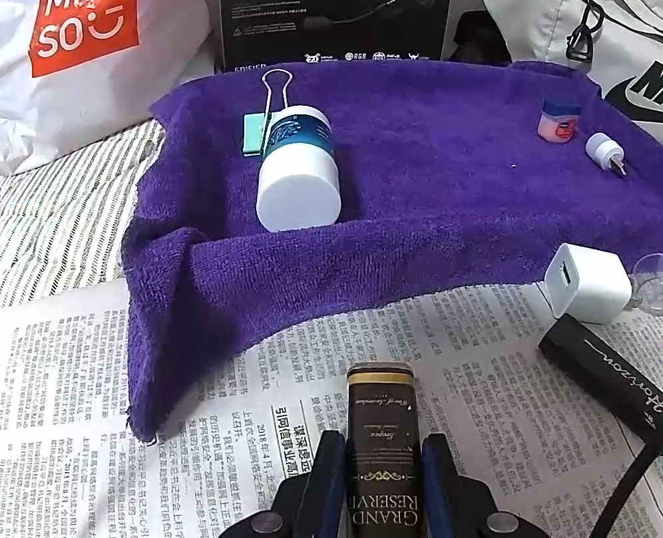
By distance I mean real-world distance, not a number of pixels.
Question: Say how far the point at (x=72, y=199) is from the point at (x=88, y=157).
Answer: approx. 5.9 cm

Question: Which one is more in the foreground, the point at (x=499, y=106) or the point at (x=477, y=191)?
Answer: the point at (x=477, y=191)

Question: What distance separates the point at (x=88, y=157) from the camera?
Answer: approx. 28.0 cm

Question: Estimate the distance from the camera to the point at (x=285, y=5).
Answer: approx. 31.0 cm

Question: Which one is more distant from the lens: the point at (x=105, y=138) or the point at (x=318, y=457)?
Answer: the point at (x=105, y=138)

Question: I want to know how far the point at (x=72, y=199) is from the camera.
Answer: approx. 24.1 cm

